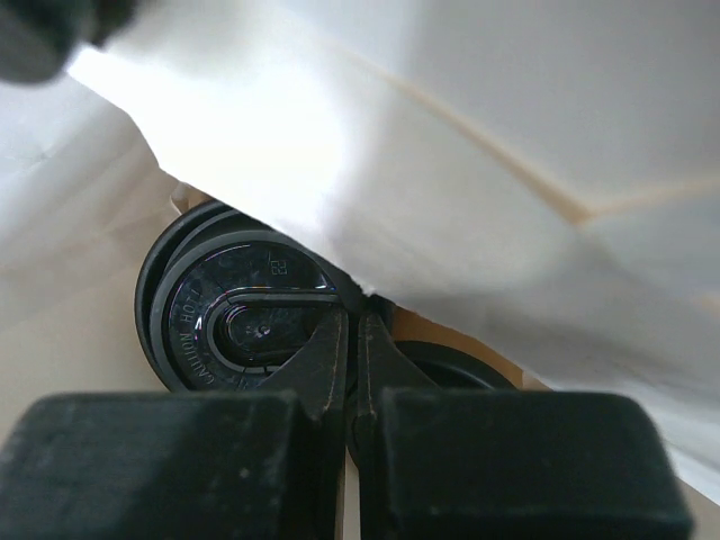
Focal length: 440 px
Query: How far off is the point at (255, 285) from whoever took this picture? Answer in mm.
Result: Somewhere near 137 millimeters.
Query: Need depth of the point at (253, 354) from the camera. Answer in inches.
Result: I'd say 5.7 inches.
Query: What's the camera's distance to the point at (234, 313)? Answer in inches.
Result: It's about 5.5 inches away.
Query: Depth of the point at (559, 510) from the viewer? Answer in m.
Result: About 0.030 meters.
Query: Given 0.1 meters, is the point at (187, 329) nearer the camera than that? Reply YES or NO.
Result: NO.
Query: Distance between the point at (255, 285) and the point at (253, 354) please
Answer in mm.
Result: They're about 24 millimeters apart.
